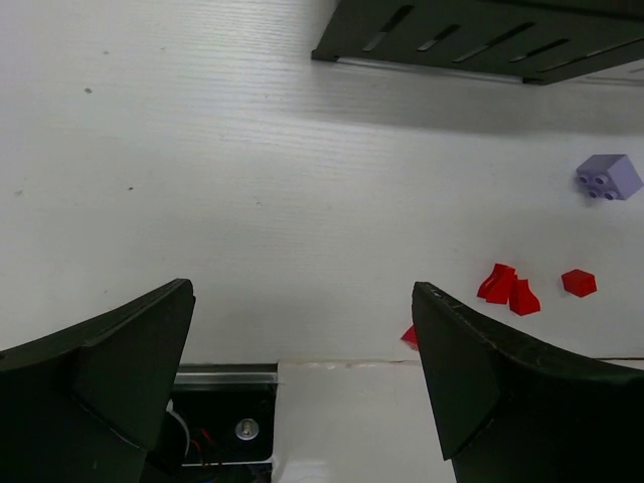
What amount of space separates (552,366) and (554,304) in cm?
33.6

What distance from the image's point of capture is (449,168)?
0.315 meters

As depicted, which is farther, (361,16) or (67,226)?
(67,226)

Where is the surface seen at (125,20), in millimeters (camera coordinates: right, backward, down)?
(-128, -265, -152)

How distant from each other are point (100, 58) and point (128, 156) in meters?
0.067

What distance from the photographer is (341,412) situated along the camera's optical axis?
0.344 meters

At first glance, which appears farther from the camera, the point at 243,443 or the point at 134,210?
the point at 243,443

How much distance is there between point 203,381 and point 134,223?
139mm

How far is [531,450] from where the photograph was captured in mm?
68

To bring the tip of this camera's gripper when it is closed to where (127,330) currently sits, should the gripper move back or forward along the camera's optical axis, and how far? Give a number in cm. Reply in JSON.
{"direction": "back", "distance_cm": 4.9}

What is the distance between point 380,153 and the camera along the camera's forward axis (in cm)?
30.5

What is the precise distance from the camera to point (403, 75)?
295mm

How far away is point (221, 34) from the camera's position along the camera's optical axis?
0.899ft

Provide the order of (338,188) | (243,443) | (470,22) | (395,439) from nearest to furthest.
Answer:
(470,22), (338,188), (243,443), (395,439)

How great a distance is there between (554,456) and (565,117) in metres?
0.334

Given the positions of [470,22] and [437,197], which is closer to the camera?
[470,22]

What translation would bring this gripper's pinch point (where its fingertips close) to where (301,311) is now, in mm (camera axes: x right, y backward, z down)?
(-5, -175, 37)

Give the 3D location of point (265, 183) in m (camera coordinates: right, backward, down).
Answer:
(-0.037, -0.299, -0.047)

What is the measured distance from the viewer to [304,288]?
32.0 cm

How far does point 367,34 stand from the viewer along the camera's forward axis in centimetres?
22.2

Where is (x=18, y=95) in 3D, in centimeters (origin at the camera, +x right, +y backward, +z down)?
(-20.2, -26.6, -10.2)

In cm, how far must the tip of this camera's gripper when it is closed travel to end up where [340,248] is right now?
17.0

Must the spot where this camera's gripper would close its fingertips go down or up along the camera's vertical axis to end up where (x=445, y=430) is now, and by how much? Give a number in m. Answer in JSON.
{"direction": "down", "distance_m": 0.036}

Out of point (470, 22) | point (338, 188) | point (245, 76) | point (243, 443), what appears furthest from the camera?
point (243, 443)

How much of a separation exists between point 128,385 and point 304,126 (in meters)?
0.233

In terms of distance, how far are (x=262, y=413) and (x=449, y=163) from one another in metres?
0.257

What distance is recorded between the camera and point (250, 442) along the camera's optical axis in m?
0.336
